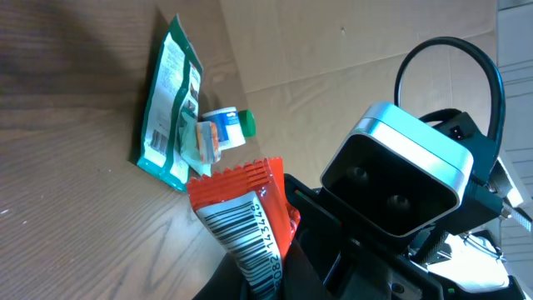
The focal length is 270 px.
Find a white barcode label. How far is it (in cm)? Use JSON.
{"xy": [234, 219], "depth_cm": 6.1}
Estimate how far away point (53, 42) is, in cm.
28.4
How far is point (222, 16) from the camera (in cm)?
86.6
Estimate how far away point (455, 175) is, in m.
0.086
